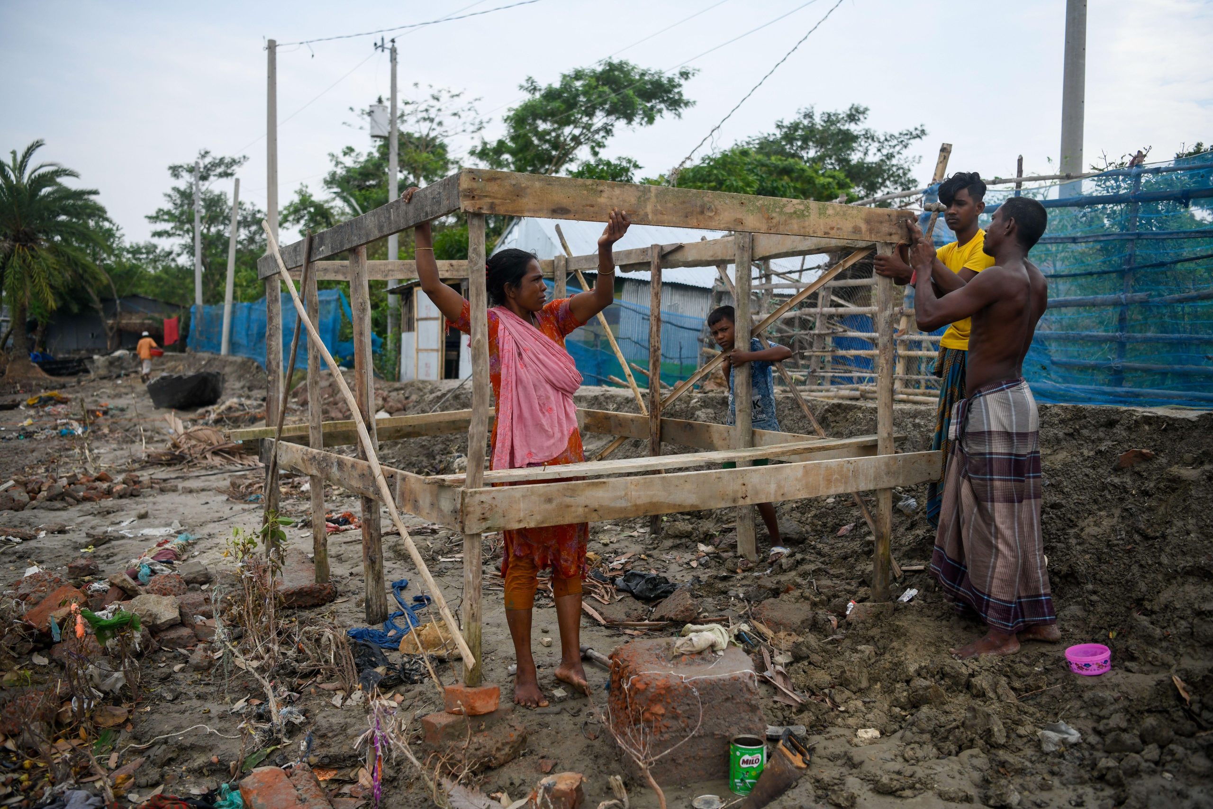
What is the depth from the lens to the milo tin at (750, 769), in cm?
266.6
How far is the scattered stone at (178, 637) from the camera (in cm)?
405.5
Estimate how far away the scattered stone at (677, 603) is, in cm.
425.4
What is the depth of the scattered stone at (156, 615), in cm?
410.5
